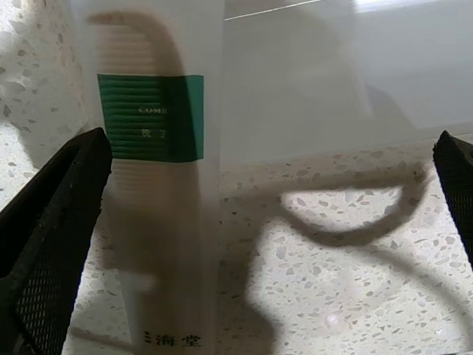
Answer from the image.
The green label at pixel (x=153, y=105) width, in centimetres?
2.9 centimetres
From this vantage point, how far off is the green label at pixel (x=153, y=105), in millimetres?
130 millimetres
